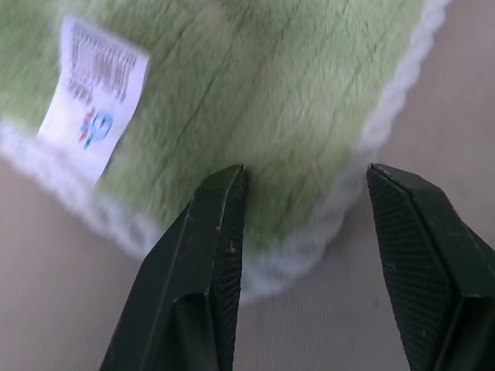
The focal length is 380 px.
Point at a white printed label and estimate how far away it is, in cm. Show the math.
Position in the image: (93, 96)
Edge pixels: (71, 163), (108, 33)
Apparent span = √((108 - 71)² + (163 - 33)²) = 135 px
True span ≈ 3.4 cm
Depth = focal length × true span / apparent span = 380 × 3.4 / 135 = 9.6 cm
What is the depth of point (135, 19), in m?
0.097
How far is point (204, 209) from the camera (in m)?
0.079
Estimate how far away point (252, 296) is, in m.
0.094
